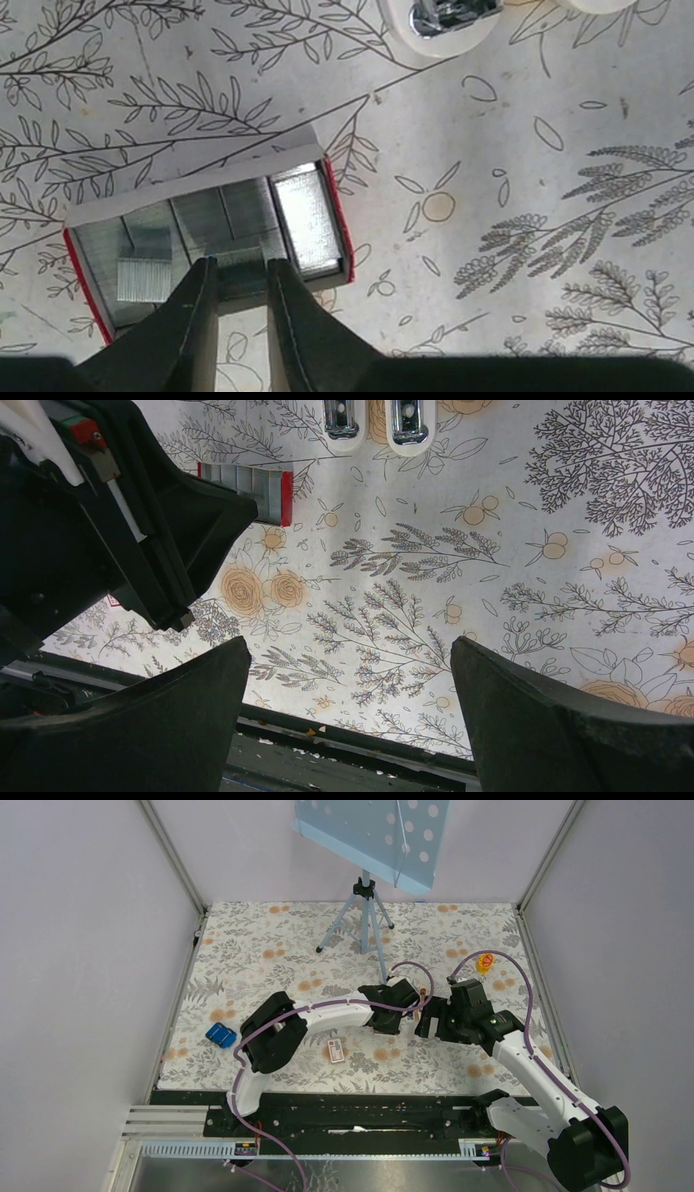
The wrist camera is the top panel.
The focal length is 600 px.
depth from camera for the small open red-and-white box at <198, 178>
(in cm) I'd estimate 14.9 cm.
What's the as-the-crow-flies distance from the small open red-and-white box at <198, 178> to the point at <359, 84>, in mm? 47 mm
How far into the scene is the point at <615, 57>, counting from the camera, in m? 0.167 m, roughly.
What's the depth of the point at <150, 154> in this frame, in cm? Its depth is about 14.7 cm.
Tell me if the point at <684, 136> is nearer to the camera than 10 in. yes
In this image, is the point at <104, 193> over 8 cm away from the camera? yes
